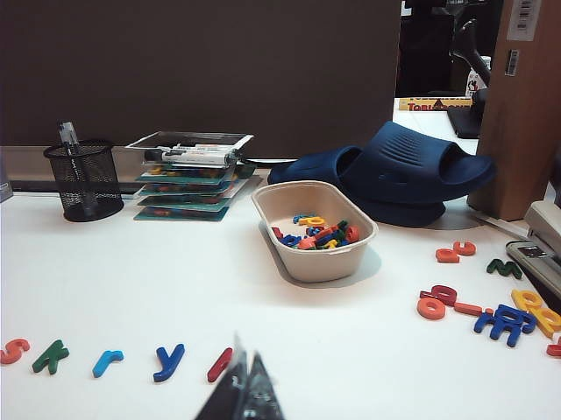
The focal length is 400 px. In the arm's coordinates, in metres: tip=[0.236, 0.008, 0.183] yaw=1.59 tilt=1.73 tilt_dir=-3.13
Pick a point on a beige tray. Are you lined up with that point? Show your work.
Beige tray: pixel (320, 263)
Going straight down, the gripper lands: below the image
Gap right in the image ≈ 0.031 m
Gap up in the image ≈ 0.266 m
Image right, in the arm's axes = (cos(yaw), sin(yaw)) = (cos(1.59), sin(1.59)) = (-0.019, 1.000)
Image up, in the arm's axes = (-sin(yaw), cos(yaw)) = (-1.000, -0.019)
Move = gap right × image right + gap up × image up = 0.031 × (-0.019, 1.000) + 0.266 × (-1.000, -0.019) = (-0.267, 0.026) m
Goal = tip + move = (0.236, 0.008) + (-0.267, 0.026) = (-0.031, 0.034) m
Distance to move = √((-0.267)² + 0.026²) = 0.268 m
Lined up (within 0.02 m)? 0.268 ≥ 0.02, so no
